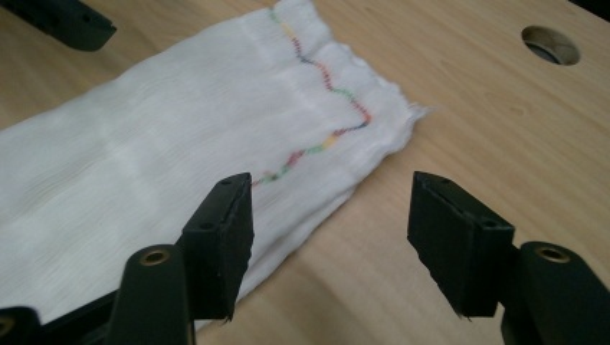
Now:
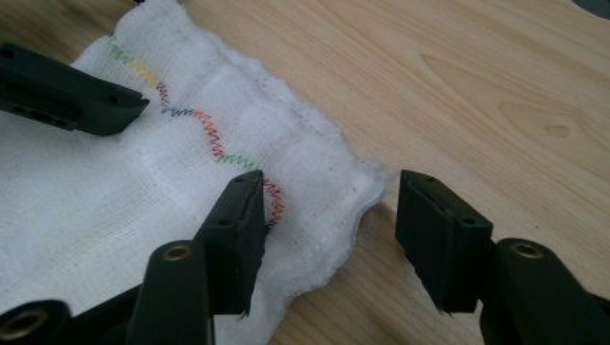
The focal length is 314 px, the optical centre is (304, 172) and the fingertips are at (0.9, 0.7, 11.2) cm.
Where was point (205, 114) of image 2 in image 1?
[322, 65]
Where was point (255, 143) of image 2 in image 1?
[352, 84]
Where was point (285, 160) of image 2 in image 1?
[369, 95]
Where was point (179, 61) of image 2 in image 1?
[308, 30]
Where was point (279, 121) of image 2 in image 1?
[364, 76]
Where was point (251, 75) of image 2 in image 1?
[345, 51]
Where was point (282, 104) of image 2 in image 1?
[364, 69]
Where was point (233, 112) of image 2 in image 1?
[338, 68]
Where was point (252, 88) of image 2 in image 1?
[347, 58]
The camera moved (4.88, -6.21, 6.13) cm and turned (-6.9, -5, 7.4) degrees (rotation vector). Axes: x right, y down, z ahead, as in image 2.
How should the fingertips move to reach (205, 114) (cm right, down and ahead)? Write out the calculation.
Match in image 1: (322, 65)
Lens distortion: small
With the camera's turn undone = (322, 65) rotated by (6.9, 5, -7.4) degrees = (334, 17)
Shift in x = 334 - 205 = 129 px
Pixels from centre = 334 - 304 = 30 px
Depth = (focal length × move right - pixels from centre × move ahead) / shift = (314 × 4.88 - 30 × 6.13) / 129 = (1532.32 - 183.9) / 129 = 1348.42 / 129 = 10.5 cm
Right of the camera = (x - centre x) × depth / focal length = (205 - 304) × 10.5 / 314 = -3.3 cm
Down from the camera = (y - centre y) × depth / focal length = (114 - 172) × 10.5 / 314 = -1.9 cm
From the fingertips = (right, down, depth) - fingertips = (-3.3, -1.9, 10.5) - (0.9, 0.7, 11.2) = (-4.2, -2.6, -0.7) cm
Would closing now pinch that exact spot? no
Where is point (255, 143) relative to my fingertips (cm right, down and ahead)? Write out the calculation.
Match in image 1: (352, 84)
Lens distortion: small
With the camera's turn undone = (352, 84) rotated by (6.9, 5, -7.4) degrees = (368, 32)
Shift in x = 368 - 255 = 113 px
Pixels from centre = 368 - 304 = 64 px
Depth = (focal length × move right - pixels from centre × move ahead) / shift = (314 × 4.88 - 64 × 6.13) / 113 = (1532.32 - 392.32) / 113 = 1140 / 113 = 10.1 cm
Right of the camera = (x - centre x) × depth / focal length = (255 - 304) × 10.1 / 314 = -1.6 cm
Down from the camera = (y - centre y) × depth / focal length = (143 - 172) × 10.1 / 314 = -0.9 cm
From the fingertips = (right, down, depth) - fingertips = (-1.6, -0.9, 10.1) - (0.9, 0.7, 11.2) = (-2.5, -1.6, -1.1) cm
Would closing now pinch that exact spot? no
